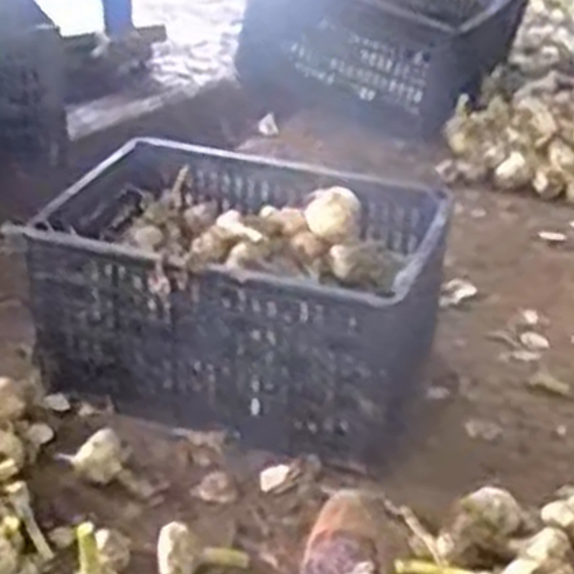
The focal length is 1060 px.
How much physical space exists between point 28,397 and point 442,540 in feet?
1.679

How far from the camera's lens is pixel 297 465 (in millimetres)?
1217

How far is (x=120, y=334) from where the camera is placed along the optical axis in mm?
1267

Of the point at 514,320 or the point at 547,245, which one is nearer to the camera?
the point at 514,320

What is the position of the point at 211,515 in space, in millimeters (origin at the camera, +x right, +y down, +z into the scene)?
(-83, 249, 1148)

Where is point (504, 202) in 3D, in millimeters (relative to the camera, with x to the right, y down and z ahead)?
(380, -147, 1881)

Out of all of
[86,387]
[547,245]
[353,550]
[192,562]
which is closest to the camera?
[353,550]

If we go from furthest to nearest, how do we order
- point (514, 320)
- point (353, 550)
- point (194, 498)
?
point (514, 320) → point (194, 498) → point (353, 550)

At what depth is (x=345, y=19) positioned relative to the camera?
2.231 metres

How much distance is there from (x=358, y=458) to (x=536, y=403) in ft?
0.928

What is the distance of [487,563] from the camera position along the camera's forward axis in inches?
42.54

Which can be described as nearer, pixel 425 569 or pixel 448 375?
pixel 425 569

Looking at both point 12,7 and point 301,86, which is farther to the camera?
point 301,86

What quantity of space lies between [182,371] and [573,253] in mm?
764

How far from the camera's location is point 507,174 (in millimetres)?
1948

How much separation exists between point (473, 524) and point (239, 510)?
24.8 centimetres

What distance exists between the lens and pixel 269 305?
120.6 centimetres

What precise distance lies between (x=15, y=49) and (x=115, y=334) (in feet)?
1.899

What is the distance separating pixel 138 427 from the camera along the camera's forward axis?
1264 mm

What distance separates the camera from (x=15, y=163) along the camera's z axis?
1641 millimetres

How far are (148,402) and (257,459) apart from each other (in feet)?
0.523

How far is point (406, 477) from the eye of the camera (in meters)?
1.220

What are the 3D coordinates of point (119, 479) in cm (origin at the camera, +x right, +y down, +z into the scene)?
(-18.6, 21.4, 117.3)
